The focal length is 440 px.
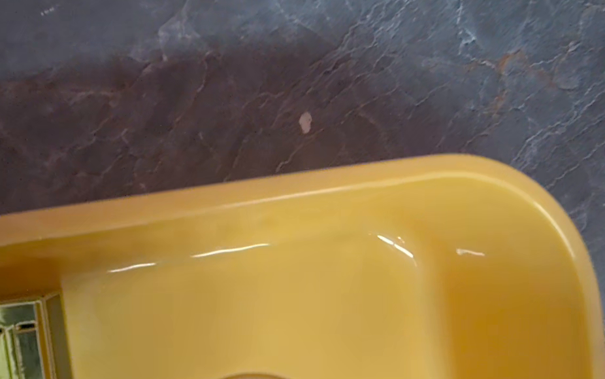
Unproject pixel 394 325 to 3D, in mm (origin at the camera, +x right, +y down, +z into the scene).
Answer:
(38, 54, 183)

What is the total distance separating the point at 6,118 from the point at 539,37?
0.221 m

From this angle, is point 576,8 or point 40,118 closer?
point 40,118

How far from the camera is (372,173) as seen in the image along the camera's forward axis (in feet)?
0.372

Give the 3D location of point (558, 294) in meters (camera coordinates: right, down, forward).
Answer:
(0.076, 0.030, 0.138)

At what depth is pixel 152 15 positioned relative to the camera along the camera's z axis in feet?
0.541

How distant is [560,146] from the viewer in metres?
0.221

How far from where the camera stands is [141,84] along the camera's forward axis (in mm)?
161

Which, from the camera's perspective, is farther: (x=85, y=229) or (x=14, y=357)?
(x=14, y=357)

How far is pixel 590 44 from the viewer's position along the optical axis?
0.230 m

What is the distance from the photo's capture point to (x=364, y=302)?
179 mm

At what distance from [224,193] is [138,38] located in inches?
3.55

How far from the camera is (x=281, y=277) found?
16.8 cm

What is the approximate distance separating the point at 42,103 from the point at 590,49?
0.236 m

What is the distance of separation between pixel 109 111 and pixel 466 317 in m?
0.153

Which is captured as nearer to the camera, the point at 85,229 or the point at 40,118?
the point at 85,229

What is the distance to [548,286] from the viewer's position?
141mm

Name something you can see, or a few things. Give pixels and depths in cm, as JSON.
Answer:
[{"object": "storage box", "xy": [512, 349], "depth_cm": 15.7}]
